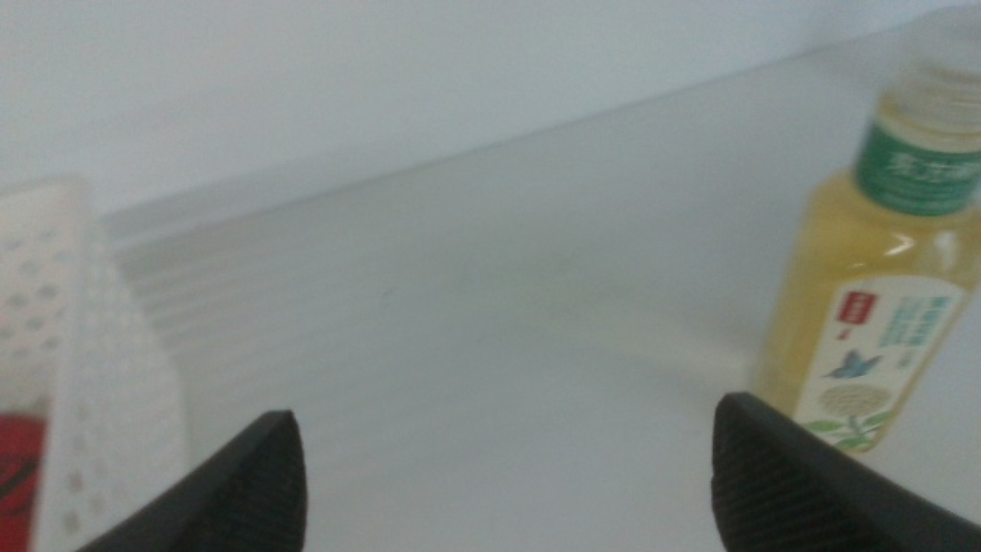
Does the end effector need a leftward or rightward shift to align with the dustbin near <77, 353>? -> left
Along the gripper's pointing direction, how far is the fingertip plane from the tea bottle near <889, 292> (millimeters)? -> 139mm
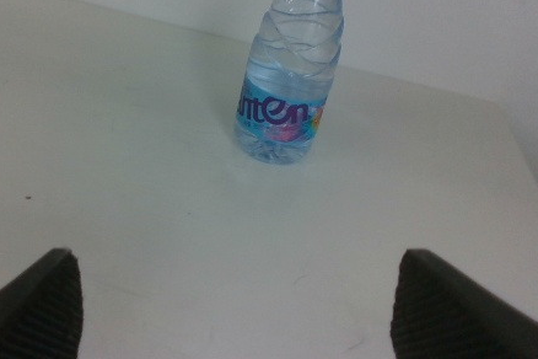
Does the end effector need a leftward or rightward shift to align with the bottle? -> right
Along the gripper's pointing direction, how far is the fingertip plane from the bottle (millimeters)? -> 277mm
